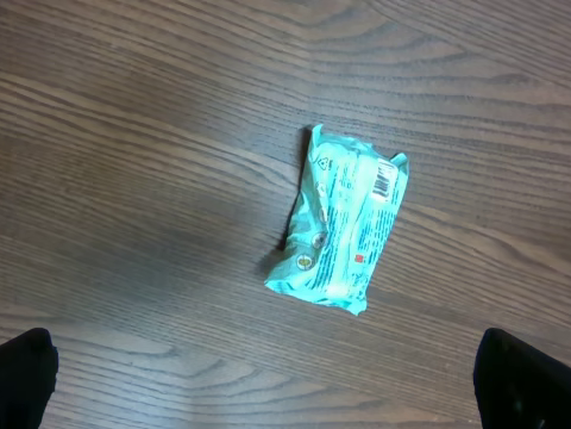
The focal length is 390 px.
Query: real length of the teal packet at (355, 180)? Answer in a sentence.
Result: It measures roughly 5 in.
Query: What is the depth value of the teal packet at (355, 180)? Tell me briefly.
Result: 11 in or so.
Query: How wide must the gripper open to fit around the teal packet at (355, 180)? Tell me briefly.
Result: Looks like 3 in.
